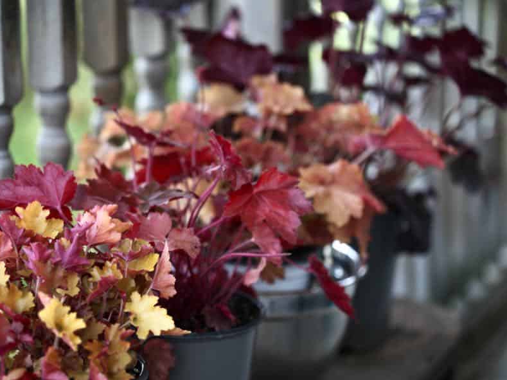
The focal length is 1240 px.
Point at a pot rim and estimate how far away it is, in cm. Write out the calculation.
Position in the image: (222, 333)
Edge pixels: (146, 341), (264, 310)
Apparent span = √((264 − 146)² + (341 − 310)²) = 122 px
Real span ≈ 12.8 cm
Distance from the camera = focal length × real span ÷ apparent span = 1240 × 12.8 ÷ 122 = 130.1 cm
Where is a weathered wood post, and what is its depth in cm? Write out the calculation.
Position in the image: (151, 56)
Edge pixels: (148, 9), (152, 109)
Apparent span = √((152 − 148)² + (109 − 9)²) = 100 px
Real span ≈ 15.7 cm
Distance from the camera = focal length × real span ÷ apparent span = 1240 × 15.7 ÷ 100 = 194.7 cm
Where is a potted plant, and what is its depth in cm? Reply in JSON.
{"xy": [200, 258], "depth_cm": 136.7}
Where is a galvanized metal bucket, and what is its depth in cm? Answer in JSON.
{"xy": [299, 328], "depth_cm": 158.0}
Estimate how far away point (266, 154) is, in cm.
154.9
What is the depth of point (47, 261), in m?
1.15
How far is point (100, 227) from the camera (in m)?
1.17
